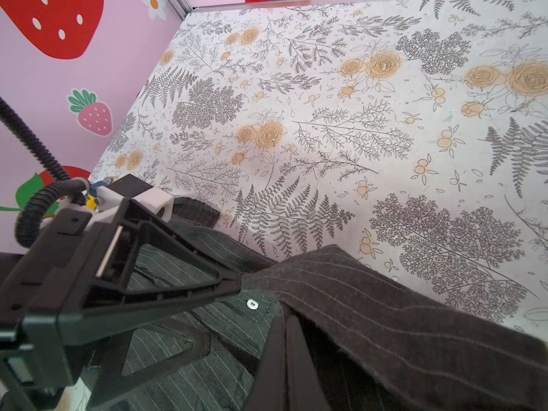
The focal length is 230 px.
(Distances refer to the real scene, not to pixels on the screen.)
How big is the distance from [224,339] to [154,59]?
626mm

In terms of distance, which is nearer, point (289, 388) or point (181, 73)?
point (289, 388)

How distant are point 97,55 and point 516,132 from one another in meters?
0.709

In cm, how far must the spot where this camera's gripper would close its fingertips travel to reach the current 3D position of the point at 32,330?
10.2

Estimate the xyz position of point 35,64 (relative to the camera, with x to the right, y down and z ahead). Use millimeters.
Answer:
(-431, -240, 437)

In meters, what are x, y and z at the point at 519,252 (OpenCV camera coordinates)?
(0.205, 0.037, 0.181)

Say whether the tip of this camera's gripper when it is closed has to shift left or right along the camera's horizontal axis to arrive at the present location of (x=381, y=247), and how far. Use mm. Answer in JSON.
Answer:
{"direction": "right", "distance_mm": 105}

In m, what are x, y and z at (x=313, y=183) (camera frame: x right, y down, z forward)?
(0.050, -0.026, 0.280)

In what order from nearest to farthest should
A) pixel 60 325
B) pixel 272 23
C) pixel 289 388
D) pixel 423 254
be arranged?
pixel 289 388
pixel 60 325
pixel 423 254
pixel 272 23

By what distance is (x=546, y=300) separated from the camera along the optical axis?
16.7cm

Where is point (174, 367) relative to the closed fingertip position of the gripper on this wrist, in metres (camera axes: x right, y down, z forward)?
(-0.068, 0.050, 0.060)

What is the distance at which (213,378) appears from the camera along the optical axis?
9.48 inches

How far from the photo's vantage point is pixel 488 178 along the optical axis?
0.675ft

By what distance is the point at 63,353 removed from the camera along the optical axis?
0.111 meters

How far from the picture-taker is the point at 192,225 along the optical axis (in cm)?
31.6

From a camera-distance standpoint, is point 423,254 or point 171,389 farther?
point 171,389

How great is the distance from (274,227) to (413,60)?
26.1 cm

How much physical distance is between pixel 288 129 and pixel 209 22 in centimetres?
36.4

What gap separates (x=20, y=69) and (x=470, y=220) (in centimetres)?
70.5

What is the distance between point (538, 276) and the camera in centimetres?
17.3

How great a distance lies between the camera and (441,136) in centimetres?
23.4

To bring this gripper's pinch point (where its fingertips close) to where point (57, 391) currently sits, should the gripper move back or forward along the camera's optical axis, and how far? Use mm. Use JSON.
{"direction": "forward", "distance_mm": 31}

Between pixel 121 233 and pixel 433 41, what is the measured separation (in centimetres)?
37.6

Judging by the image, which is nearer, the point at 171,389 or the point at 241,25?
the point at 171,389

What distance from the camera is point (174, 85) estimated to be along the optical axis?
0.477 m

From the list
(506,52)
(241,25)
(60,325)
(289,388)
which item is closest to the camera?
(289,388)

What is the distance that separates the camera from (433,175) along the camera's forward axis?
8.92 inches
